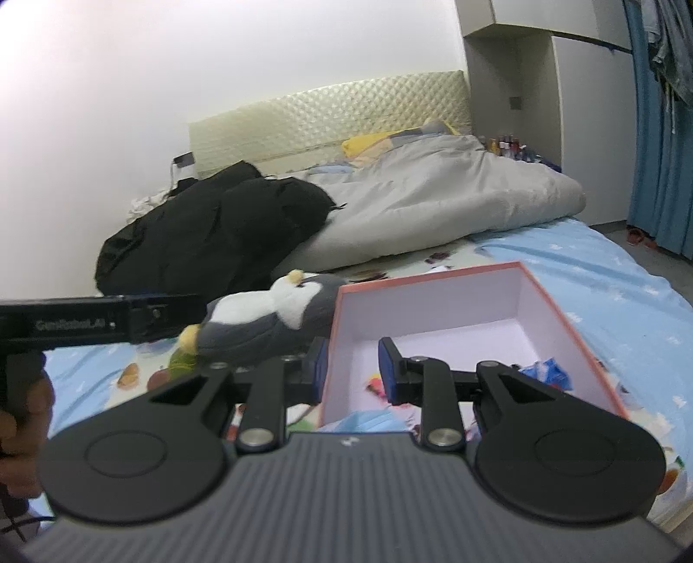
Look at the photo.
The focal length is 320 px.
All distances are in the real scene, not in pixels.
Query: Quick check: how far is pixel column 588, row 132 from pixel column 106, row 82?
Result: 3.13 meters
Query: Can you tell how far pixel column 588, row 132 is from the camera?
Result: 1.42 meters
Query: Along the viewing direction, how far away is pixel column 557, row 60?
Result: 1.22 meters
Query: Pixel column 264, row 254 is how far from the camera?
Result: 0.69 meters
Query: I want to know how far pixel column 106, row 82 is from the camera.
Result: 1.43 meters
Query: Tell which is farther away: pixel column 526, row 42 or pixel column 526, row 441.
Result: pixel column 526, row 42
